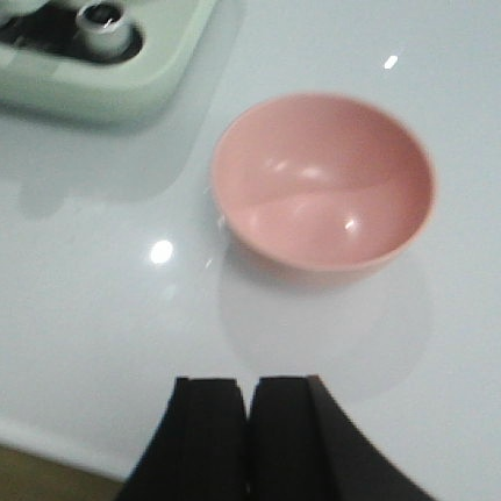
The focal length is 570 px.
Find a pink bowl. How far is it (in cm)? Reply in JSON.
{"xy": [324, 183], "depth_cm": 38.5}
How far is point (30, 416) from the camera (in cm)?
31.5
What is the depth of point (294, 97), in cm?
37.4
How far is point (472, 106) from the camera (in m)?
0.47
